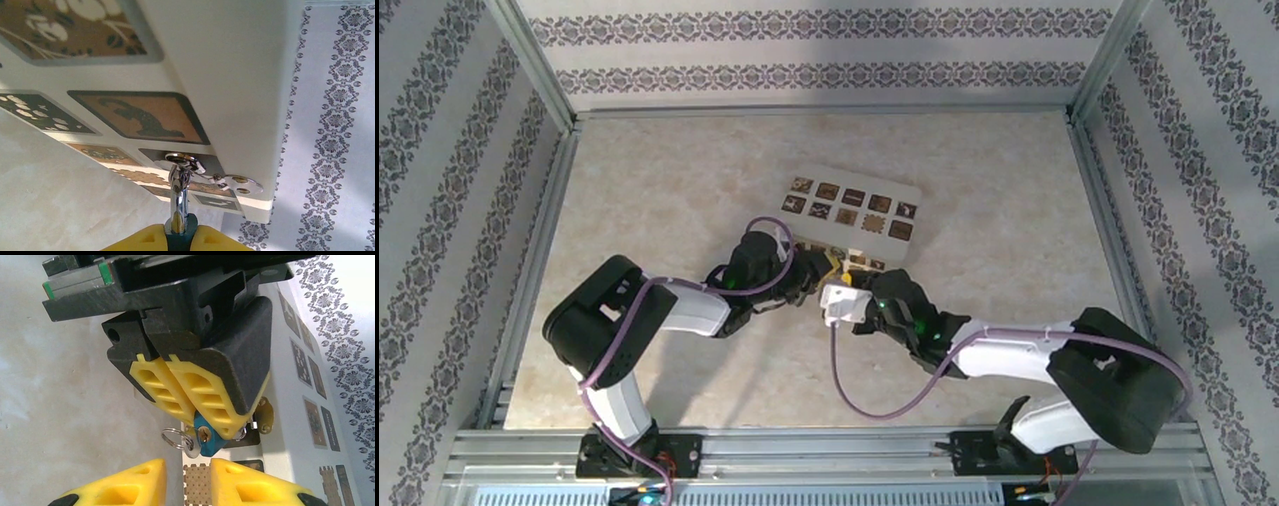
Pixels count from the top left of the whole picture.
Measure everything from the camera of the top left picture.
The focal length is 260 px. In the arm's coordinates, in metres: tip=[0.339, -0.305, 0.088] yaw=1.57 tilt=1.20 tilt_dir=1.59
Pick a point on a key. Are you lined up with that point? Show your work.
Key: pixel (179, 206)
Where the gripper would land if lowered vertically: (34, 196)
Error right in the image ≈ 0.000 m
Error up in the image ≈ 0.016 m (measured in the arm's xy plane; from this camera angle, the point appears below the landing spot)
Image right, in the arm's axes = (cos(yaw), sin(yaw)) = (cos(1.57), sin(1.57)) = (0.001, 1.000)
Image up, in the arm's axes = (-sin(yaw), cos(yaw)) = (-1.000, 0.001)
Move = error right × image right + error up × image up = 0.000 × (0.001, 1.000) + 0.016 × (-1.000, 0.001) = (-0.016, 0.000) m
New position = tip + move = (0.339, -0.305) + (-0.016, 0.000) = (0.323, -0.305) m
Distance to move = √((-0.016)² + 0.000²) = 0.016 m
Lined up (within 0.02 m)? 0.016 < 0.02, so yes
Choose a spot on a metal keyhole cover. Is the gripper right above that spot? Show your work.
Metal keyhole cover: pixel (238, 181)
Where the gripper would land if lowered vertically: (34, 196)
Error right in the image ≈ 0.016 m
Error up in the image ≈ 0.020 m
Image right, in the arm's axes = (cos(yaw), sin(yaw)) = (cos(1.57), sin(1.57)) = (0.001, 1.000)
Image up, in the arm's axes = (-sin(yaw), cos(yaw)) = (-1.000, 0.001)
Move = error right × image right + error up × image up = 0.016 × (0.001, 1.000) + 0.020 × (-1.000, 0.001) = (-0.020, 0.016) m
New position = tip + move = (0.339, -0.305) + (-0.020, 0.016) = (0.319, -0.289) m
Distance to move = √((-0.020)² + 0.016²) = 0.026 m
Lined up (within 0.02 m)? 0.026 ≥ 0.02, so no
